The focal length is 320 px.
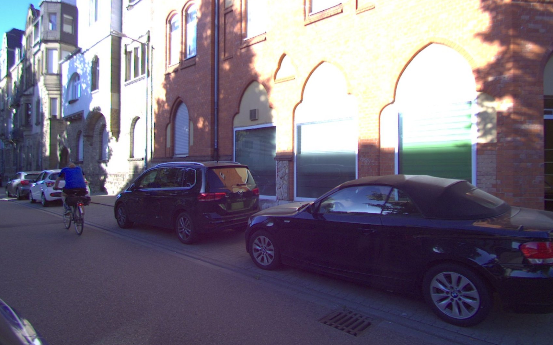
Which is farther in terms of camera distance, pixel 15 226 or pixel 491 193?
pixel 15 226

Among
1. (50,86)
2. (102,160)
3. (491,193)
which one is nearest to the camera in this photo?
(491,193)

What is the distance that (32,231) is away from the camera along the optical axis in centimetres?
809

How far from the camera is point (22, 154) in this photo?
3371cm

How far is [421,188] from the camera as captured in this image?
3551mm

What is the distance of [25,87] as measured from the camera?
31808mm

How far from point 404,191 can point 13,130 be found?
45325 mm

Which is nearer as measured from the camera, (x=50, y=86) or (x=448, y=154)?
(x=448, y=154)

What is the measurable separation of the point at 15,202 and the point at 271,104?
14.7 meters

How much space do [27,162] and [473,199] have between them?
3892cm

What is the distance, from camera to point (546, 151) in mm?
5897

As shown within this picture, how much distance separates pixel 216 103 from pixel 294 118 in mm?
3542

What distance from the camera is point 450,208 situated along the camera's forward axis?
10.9ft

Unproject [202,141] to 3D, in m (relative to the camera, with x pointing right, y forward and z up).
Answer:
(-2.72, 11.81, 1.10)

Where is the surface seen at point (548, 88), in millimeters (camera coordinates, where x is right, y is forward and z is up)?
(5132, 6049, 1545)

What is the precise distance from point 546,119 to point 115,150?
58.9 ft

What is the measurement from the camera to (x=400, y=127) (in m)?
7.45

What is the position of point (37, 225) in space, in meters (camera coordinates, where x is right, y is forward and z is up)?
(-6.53, 8.89, -1.40)

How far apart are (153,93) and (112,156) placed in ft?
18.4

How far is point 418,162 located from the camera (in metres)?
7.12

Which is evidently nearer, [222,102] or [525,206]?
[525,206]

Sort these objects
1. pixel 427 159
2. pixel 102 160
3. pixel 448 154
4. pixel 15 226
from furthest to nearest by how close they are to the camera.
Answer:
pixel 448 154
pixel 102 160
pixel 15 226
pixel 427 159

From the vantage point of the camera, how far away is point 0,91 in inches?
1630
